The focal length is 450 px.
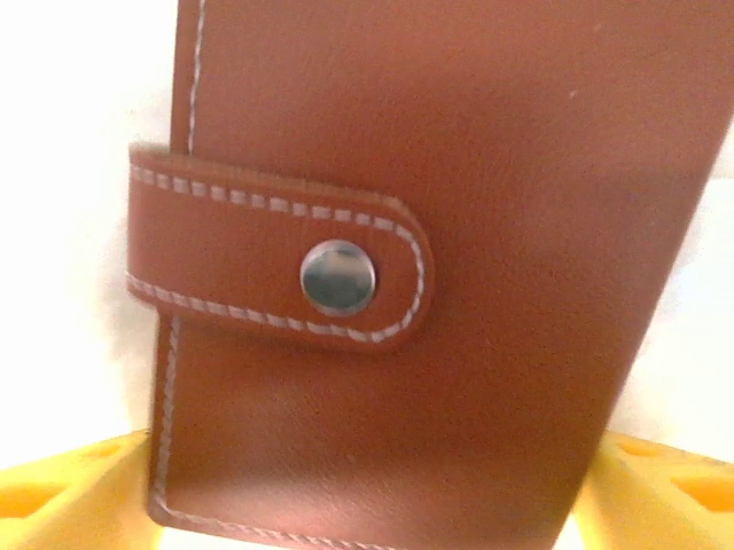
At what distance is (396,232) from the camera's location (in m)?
0.060

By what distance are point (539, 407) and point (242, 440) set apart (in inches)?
1.90

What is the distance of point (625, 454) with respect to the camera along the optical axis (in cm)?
7.6

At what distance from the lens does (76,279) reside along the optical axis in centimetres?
8.4

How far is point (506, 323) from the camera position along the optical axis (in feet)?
0.221

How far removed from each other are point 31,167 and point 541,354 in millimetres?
91

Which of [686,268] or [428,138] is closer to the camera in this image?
[428,138]

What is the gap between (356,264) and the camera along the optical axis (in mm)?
61

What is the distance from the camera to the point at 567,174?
6.2 cm

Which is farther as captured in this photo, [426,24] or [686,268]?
[686,268]

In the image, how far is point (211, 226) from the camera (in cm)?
6.1

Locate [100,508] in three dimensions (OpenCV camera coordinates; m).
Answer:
(-0.041, 0.035, 0.069)

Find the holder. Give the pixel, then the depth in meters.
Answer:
[436, 172], 0.062 meters

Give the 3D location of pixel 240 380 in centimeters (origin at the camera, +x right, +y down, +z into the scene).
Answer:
(-2.0, 1.6, 7.1)

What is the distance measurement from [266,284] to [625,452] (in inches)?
2.64

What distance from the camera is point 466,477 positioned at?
75 millimetres

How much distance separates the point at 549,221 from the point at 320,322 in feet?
0.116
